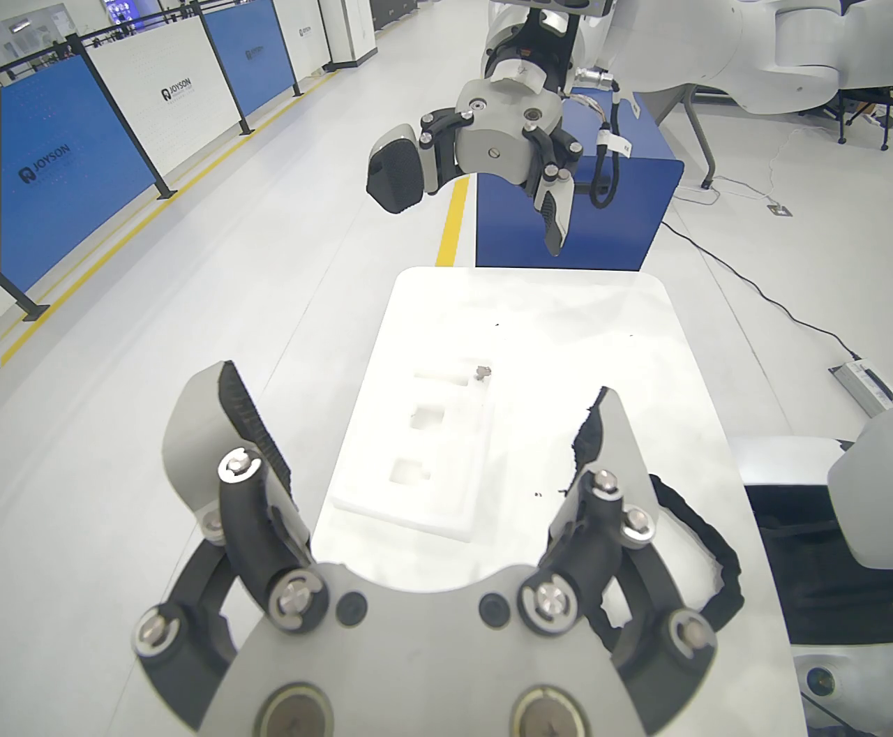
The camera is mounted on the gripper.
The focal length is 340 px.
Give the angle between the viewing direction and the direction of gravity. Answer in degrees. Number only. 40
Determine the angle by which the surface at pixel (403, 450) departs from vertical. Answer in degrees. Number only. 89
